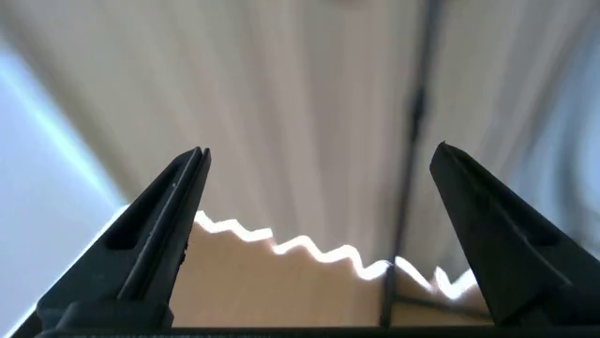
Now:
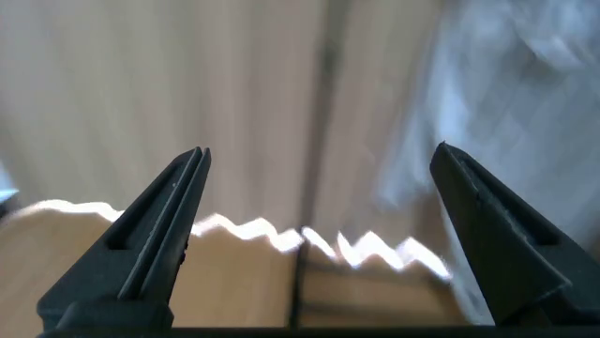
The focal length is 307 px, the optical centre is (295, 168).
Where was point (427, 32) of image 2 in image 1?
[566, 39]
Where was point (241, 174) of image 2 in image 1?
[321, 203]
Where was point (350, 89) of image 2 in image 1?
[446, 118]
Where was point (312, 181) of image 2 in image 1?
[401, 214]
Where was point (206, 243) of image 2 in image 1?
[291, 268]
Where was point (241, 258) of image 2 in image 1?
[326, 287]
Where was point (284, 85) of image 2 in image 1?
[362, 118]
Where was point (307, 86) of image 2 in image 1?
[389, 117]
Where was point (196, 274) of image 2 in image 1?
[282, 302]
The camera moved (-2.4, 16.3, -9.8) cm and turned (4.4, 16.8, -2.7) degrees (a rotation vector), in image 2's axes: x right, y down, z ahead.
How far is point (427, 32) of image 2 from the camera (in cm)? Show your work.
In image 1: (566, 39)
Lens distortion: small
Without the rotation = (566, 39) rotated by (-4.4, -16.8, 2.7) degrees = (435, 94)
Shift in y = 94 − 32 = 62 px
Pixels from centre = 94 − 168 = -74 px
Depth = (focal length × move down − pixels from centre × move ahead) / shift = (307 × 16.3 − (-74) × (-9.8)) / 62 = (5004.1 − 725.2) / 62 = 4278.9 / 62 = 69.0 cm
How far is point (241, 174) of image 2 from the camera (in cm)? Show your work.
In image 1: (321, 203)
Lens distortion: small
Without the rotation = (321, 203) rotated by (-4.4, -16.8, 2.7) degrees = (227, 227)
Shift in y = 227 − 174 = 53 px
Pixels from centre = 227 − 168 = 59 px
Depth = (focal length × move down − pixels from centre × move ahead) / shift = (307 × 16.3 − 59 × (-9.8)) / 53 = (5004.1 − (-578.2)) / 53 = 5582.3 / 53 = 105.3 cm
